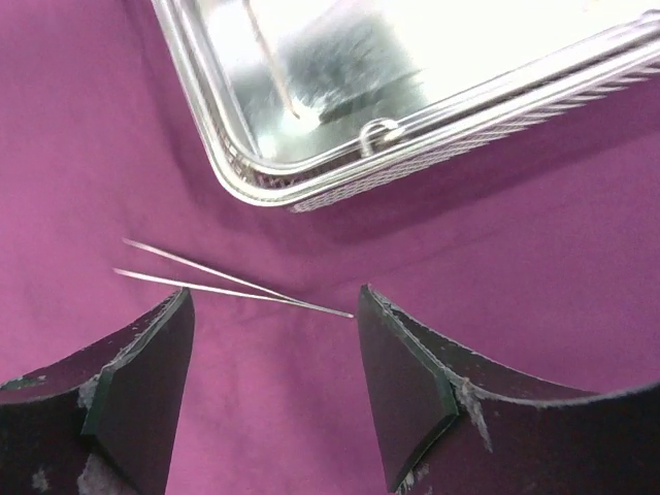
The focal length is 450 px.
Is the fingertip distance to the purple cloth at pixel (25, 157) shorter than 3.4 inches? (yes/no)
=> No.
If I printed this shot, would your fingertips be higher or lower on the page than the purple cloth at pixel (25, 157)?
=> Lower.
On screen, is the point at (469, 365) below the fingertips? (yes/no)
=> Yes.
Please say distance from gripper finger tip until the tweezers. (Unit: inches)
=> 3.4 inches.
